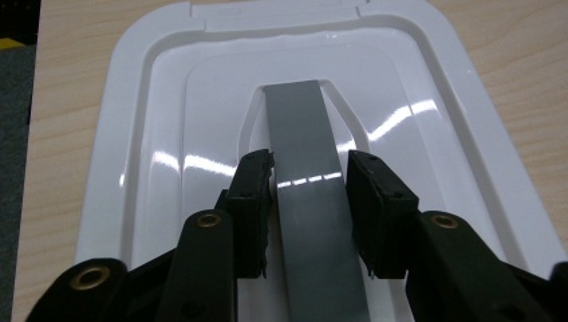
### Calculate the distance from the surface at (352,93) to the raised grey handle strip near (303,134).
I'd say 45 millimeters.

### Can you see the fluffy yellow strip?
No

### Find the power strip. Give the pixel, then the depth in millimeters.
There isn't a power strip in this view.

